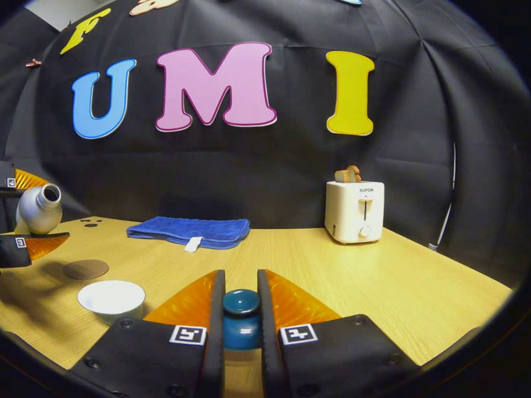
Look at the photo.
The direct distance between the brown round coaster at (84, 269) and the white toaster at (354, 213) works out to 60.7 centimeters.
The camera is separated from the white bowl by 16.1 centimeters.
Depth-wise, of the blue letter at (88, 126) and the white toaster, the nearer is the white toaster.
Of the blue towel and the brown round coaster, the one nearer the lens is the brown round coaster.
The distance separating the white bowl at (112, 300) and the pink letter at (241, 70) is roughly 67.3 centimeters.
